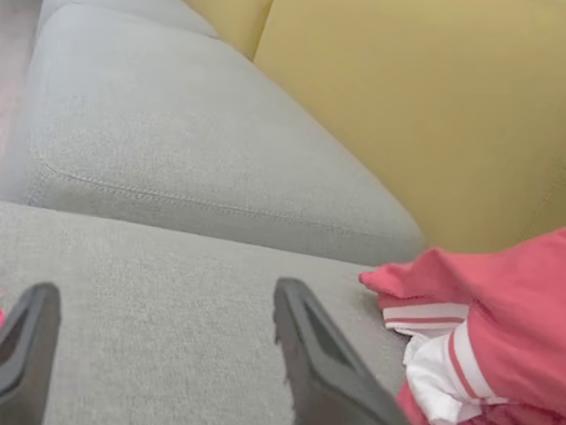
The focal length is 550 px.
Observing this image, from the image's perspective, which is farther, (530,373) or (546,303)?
(546,303)

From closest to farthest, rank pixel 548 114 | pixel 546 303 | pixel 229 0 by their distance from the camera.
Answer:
1. pixel 546 303
2. pixel 548 114
3. pixel 229 0

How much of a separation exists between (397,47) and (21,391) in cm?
102.9

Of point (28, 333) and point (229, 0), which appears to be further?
point (229, 0)

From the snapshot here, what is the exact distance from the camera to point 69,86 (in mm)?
756

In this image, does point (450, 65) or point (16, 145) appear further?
point (450, 65)

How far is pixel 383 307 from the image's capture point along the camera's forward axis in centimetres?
42.2

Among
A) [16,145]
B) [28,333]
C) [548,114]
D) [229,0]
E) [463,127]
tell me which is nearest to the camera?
[28,333]

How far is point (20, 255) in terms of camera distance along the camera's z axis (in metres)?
0.333

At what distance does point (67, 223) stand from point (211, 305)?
13.9 cm

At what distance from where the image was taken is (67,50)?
948 mm

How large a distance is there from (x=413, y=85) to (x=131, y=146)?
0.524m

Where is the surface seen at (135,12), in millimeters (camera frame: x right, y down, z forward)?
(-422, -577, 1550)

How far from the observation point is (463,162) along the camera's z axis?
829 mm

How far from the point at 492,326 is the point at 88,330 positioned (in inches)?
8.66

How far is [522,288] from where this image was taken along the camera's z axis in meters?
0.326

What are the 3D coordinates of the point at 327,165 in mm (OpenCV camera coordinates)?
(60, -66, 813)

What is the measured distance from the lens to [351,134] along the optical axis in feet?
3.583

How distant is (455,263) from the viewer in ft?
1.175

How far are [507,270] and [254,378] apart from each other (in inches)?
6.27

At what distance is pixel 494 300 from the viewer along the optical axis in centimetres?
32.0

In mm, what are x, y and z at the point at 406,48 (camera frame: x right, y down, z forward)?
(201, -275, 1001)

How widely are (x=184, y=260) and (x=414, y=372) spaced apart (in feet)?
0.579
